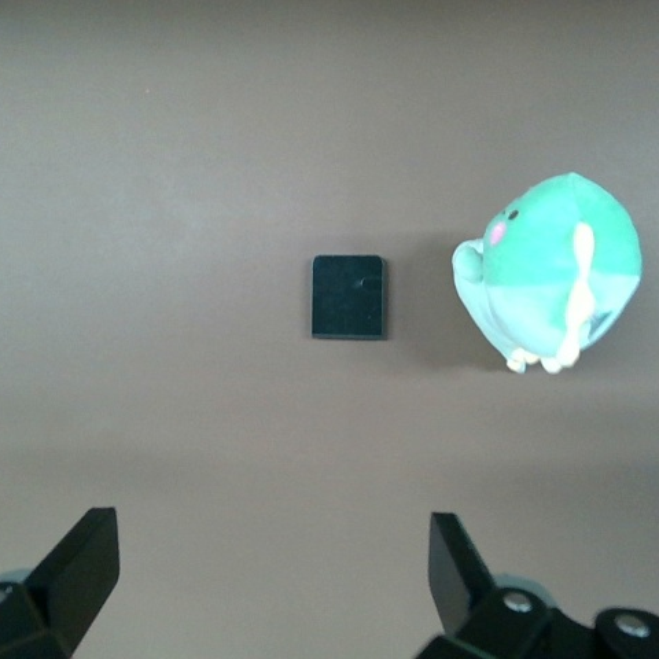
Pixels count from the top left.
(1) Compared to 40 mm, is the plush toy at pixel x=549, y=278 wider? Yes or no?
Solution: Yes.
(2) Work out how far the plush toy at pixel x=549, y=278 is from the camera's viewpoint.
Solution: Roughly 346 mm.
